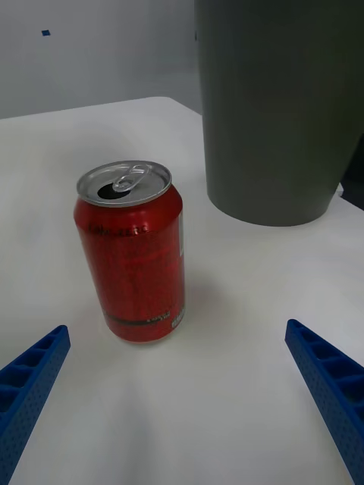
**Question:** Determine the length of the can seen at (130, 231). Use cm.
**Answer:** Approx. 13.1 cm

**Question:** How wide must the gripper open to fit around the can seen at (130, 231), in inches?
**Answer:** Approx. 2.6 in

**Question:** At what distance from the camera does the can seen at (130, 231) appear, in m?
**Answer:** Approx. 0.168 m

